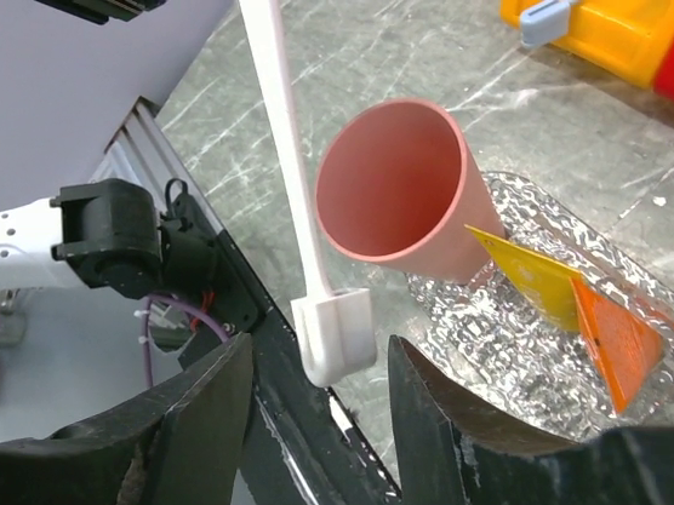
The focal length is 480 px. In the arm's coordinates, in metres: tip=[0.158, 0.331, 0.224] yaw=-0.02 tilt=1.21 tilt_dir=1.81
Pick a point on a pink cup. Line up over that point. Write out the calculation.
Pink cup: pixel (400, 187)
Where the gripper would land: (317, 346)
Gap right in the picture ~ -0.037 m (measured parallel to the ground, though from here the point appears right of the landing spot)
Gap up in the picture ~ 0.121 m
Picture right, in the arm's axes = (cos(yaw), sin(yaw)) = (cos(-0.02), sin(-0.02)) = (1.000, -0.020)
Picture up, in the arm's axes = (-sin(yaw), cos(yaw)) = (0.020, 1.000)
Move = gap right * picture right + gap up * picture up = -0.037 * (1.000, -0.020) + 0.121 * (0.020, 1.000) = (-0.035, 0.122) m
Goal = tip + move = (0.158, 0.331) + (-0.035, 0.122) = (0.123, 0.453) m
Distance to move = sqrt((-0.035)**2 + 0.122**2) = 0.127 m
Lined up before moving (within 0.02 m)? 0.127 >= 0.02, so no
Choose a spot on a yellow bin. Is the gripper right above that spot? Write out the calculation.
Yellow bin: pixel (626, 36)
Where the gripper would land: (317, 346)
Gap right in the picture ~ 0.097 m
Gap up in the picture ~ 0.191 m
Picture right, in the arm's axes = (cos(yaw), sin(yaw)) = (cos(-0.02), sin(-0.02)) = (1.000, -0.020)
Picture up, in the arm's axes = (-sin(yaw), cos(yaw)) = (0.020, 1.000)
Move = gap right * picture right + gap up * picture up = 0.097 * (1.000, -0.020) + 0.191 * (0.020, 1.000) = (0.101, 0.189) m
Goal = tip + move = (0.158, 0.331) + (0.101, 0.189) = (0.259, 0.520) m
Distance to move = sqrt(0.101**2 + 0.189**2) = 0.214 m
Lined up (within 0.02 m)? 0.214 >= 0.02, so no
